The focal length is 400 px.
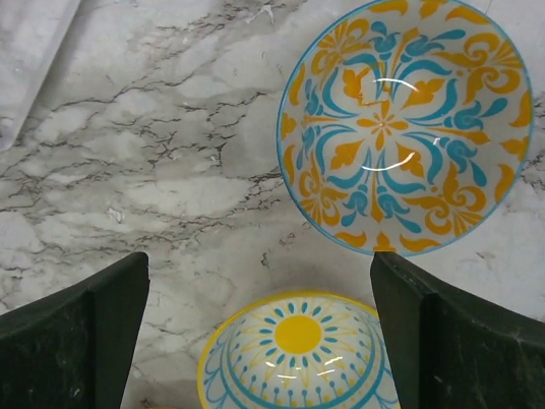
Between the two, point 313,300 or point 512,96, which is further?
point 313,300

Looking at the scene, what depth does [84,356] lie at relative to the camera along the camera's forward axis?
96 millimetres

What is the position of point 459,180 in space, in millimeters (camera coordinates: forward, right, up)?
(215, 101, 13)

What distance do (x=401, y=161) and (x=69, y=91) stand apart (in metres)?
0.196

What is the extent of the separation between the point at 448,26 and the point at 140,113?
168mm

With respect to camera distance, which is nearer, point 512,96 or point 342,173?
point 512,96

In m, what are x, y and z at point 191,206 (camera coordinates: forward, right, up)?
(0.252, -0.051, -0.001)

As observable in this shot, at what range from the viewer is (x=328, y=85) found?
21.4 cm

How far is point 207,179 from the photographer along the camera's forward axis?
0.247 meters

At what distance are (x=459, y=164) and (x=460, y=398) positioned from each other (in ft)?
0.544

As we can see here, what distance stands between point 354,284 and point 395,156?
92 mm

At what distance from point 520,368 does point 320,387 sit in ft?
0.783

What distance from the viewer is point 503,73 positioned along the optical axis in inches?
7.22

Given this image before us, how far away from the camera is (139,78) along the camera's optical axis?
0.229m

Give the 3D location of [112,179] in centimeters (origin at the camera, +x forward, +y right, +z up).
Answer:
(24.6, -9.8, 1.5)

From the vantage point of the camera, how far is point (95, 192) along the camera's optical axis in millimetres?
249

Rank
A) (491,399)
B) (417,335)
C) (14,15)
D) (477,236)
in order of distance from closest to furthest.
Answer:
(491,399) < (417,335) < (14,15) < (477,236)

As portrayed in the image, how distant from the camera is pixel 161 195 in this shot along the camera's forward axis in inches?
9.84

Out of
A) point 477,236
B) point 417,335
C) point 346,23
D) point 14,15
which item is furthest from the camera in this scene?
point 477,236

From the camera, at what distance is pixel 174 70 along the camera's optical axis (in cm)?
22.7

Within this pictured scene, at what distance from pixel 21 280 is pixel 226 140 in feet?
0.550

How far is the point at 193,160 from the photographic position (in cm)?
24.3

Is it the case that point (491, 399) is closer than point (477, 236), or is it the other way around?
point (491, 399)
